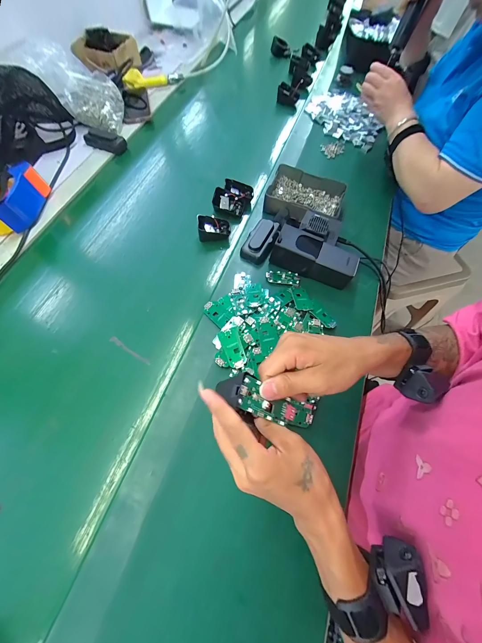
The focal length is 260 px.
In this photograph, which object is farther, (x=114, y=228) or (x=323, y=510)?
(x=114, y=228)

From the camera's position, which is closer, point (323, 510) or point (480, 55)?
point (323, 510)

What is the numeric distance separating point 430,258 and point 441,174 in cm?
23.9

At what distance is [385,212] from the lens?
0.70 m

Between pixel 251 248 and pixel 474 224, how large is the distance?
0.58 metres

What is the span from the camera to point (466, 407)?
0.25 meters

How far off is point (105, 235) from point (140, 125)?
399 mm

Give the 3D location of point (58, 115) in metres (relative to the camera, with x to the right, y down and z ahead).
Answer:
(-0.489, -0.552, 0.695)

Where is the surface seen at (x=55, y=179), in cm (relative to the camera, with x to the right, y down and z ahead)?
(-45.3, -34.7, 63.2)

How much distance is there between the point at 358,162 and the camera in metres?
0.70

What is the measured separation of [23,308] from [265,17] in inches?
61.43

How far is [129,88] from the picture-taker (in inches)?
32.14

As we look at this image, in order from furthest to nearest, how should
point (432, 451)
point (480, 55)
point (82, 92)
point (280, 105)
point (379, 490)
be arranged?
1. point (280, 105)
2. point (82, 92)
3. point (480, 55)
4. point (379, 490)
5. point (432, 451)

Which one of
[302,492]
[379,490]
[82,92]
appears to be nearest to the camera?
[302,492]

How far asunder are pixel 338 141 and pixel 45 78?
74.8cm

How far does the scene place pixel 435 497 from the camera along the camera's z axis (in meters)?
0.24

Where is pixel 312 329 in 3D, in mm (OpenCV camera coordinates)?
(123, 14, 451)

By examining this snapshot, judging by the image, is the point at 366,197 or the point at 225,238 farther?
the point at 366,197

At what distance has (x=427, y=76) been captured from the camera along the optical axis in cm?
60.9

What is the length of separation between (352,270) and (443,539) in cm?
37.3

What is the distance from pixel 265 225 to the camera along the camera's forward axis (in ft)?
1.76

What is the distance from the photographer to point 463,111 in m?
0.51

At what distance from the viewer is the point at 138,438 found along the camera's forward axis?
0.38 m
